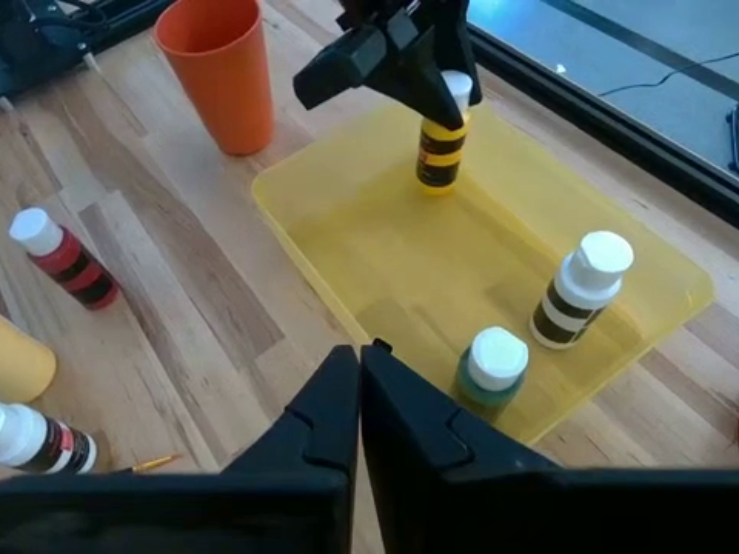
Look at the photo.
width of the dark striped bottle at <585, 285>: 3.3 centimetres.
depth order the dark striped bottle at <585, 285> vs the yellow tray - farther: The yellow tray.
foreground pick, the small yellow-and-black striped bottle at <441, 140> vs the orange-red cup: The small yellow-and-black striped bottle.
